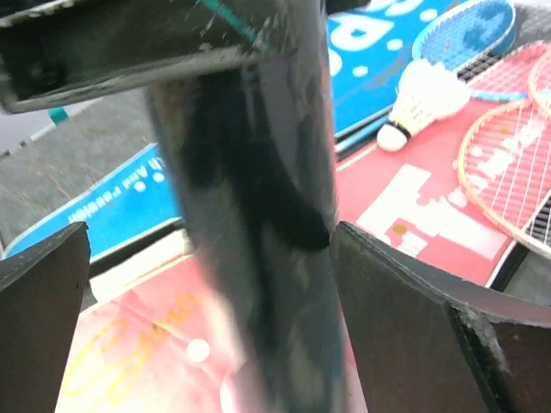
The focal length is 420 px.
Prompt: Shifting my gaze from the white shuttlecock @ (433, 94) to the dark tube in this shot, do my eyes move left or right?
Response: Left

Prompt: Which side of the white shuttlecock, left or right as the camera sees it, would you poke so that it slides farther from the dark tube?
Response: Left

Prompt: Suppose the dark tube were placed in the white shuttlecock's spot. Would it appear larger in the camera image than it does now?
Response: No

Prompt: By the rule that equal-sized things look smaller with distance, which of two equal-sized objects at these positions would seem smallest, the dark tube or the white shuttlecock?
Response: The white shuttlecock

